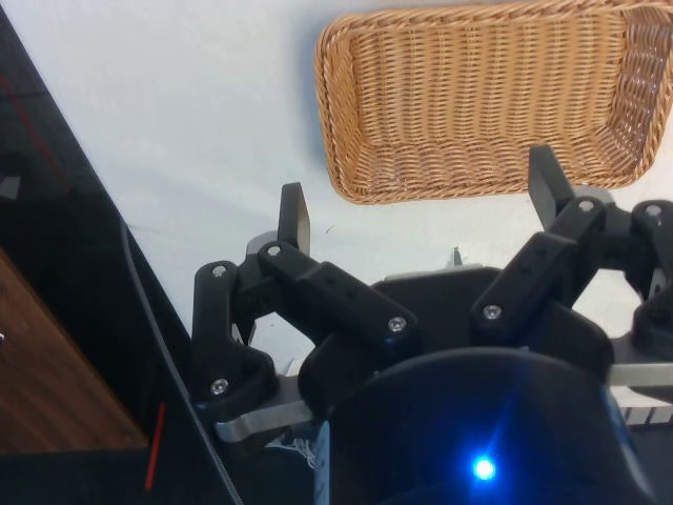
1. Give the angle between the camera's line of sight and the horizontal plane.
42°
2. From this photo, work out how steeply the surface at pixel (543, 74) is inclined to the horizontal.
1°
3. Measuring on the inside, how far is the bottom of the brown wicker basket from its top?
2 inches
